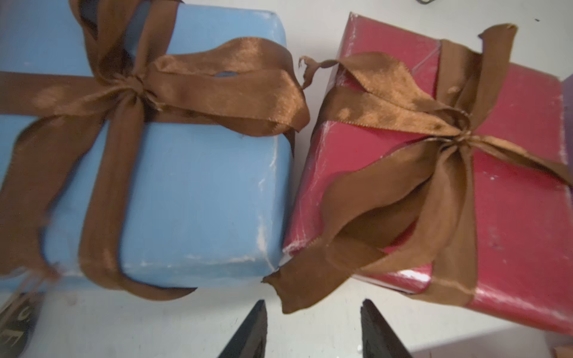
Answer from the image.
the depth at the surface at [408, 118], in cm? Depth: 10.1 cm.
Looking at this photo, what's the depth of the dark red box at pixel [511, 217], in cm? Roughly 9.6 cm from the viewpoint.
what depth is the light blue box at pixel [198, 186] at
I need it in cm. It's about 9.3 cm away.
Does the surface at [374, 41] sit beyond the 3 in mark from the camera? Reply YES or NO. YES
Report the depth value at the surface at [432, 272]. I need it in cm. The surface at [432, 272] sits about 8.4 cm away.
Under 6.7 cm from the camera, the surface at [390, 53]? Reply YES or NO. NO
